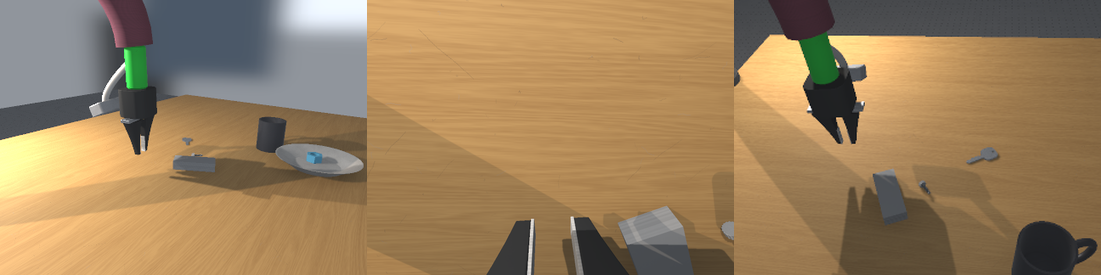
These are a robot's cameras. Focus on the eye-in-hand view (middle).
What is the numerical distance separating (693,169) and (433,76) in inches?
6.53

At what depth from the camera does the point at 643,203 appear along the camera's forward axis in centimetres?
15.5

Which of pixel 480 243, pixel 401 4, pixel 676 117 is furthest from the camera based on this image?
pixel 480 243

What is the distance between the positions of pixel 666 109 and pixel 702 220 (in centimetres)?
9.8

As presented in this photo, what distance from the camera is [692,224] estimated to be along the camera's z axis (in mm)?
166

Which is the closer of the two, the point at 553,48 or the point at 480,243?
the point at 553,48

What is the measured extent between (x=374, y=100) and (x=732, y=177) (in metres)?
0.223

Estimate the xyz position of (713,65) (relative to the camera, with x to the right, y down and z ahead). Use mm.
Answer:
(87, -39, 119)

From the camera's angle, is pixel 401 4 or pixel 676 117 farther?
pixel 676 117

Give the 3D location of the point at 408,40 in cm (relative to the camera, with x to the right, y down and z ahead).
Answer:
(-6.8, -4.6, 10.6)

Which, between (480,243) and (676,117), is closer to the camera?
(676,117)

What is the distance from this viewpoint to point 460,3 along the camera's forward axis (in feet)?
0.332

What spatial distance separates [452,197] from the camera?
144 mm

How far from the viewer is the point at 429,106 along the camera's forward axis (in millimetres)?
120

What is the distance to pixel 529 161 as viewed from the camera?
0.448ft

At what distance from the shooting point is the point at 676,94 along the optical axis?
0.124 metres

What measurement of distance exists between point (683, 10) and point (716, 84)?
1.78 inches

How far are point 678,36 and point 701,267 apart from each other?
0.616ft

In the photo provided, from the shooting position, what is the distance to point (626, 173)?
144mm

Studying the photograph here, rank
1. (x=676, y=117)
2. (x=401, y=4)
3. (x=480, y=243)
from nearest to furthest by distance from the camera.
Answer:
(x=401, y=4)
(x=676, y=117)
(x=480, y=243)

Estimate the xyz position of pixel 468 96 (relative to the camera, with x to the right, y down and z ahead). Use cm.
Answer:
(-4.4, -2.2, 11.9)

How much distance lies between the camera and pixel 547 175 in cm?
14.1

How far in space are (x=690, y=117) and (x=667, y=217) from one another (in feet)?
0.224
